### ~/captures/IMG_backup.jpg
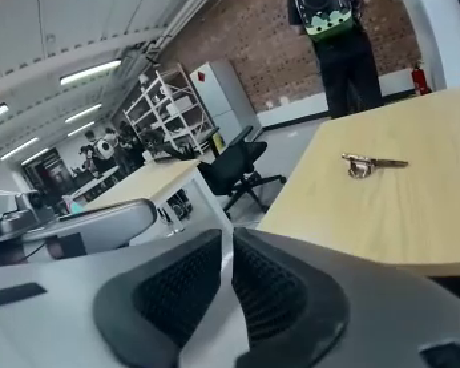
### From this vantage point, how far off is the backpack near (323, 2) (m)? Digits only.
0.79

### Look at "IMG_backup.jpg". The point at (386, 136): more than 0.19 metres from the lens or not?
Yes

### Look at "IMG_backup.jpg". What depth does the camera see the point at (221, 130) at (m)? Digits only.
3.40

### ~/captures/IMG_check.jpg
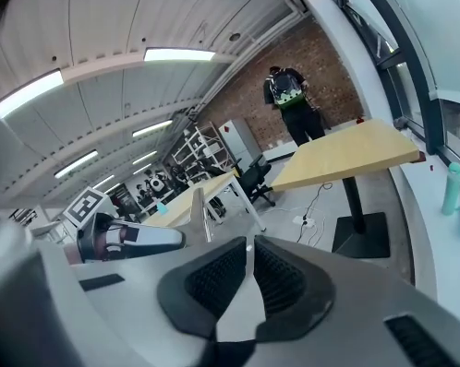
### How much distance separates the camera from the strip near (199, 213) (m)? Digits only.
0.22

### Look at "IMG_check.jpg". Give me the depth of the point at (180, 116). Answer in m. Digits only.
4.35

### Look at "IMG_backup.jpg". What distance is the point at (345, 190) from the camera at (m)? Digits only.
0.42

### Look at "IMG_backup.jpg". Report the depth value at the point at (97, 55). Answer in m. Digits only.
2.90

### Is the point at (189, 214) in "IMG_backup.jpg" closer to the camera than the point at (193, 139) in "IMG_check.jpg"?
Yes

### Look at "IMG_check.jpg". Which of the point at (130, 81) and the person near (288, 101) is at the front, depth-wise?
person near (288, 101)

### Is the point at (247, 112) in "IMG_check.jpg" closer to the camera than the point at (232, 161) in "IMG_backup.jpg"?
No

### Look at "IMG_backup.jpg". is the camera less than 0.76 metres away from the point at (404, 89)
No

